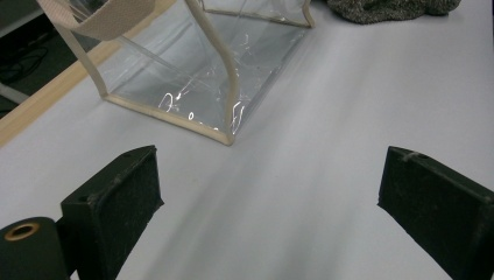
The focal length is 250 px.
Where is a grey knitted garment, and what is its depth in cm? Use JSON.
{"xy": [364, 12], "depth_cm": 37.7}
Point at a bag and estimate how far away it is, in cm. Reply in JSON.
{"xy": [184, 62], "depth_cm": 37.0}
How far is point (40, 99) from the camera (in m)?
0.368
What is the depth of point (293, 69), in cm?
33.6
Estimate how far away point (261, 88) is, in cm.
32.2
